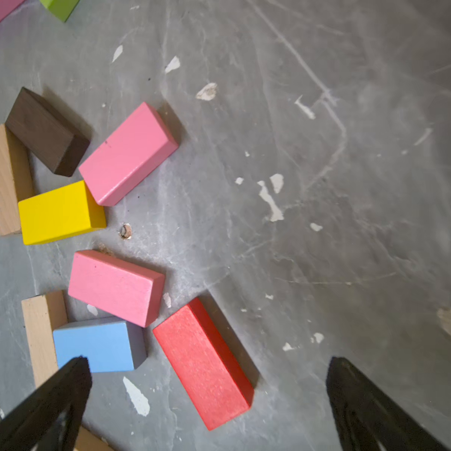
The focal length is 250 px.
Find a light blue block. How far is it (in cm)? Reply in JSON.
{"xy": [108, 340], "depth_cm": 16.3}
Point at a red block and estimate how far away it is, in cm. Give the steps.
Pixel: (203, 362)
Edge pixels: (179, 378), (229, 350)
Span in the image = √((229 - 179)² + (378 - 350)²) = 57 px
True span ≈ 3.3 cm
Depth = focal length × true span / span in the image = 250 × 3.3 / 57 = 14.5 cm
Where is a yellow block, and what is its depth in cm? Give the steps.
Pixel: (63, 213)
Edge pixels: (54, 189), (66, 237)
Span in the image = √((66 - 54)² + (237 - 189)²) = 49 px
True span ≈ 3.2 cm
Depth = focal length × true span / span in the image = 250 × 3.2 / 49 = 16.3 cm
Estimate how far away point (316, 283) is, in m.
0.138
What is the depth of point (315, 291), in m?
0.138
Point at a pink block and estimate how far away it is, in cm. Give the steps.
Pixel: (141, 143)
Edge pixels: (90, 191), (163, 122)
Span in the image = √((163 - 90)² + (191 - 122)²) = 100 px
True span ≈ 6.3 cm
Depth = focal length × true span / span in the image = 250 × 6.3 / 100 = 15.8 cm
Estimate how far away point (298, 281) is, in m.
0.141
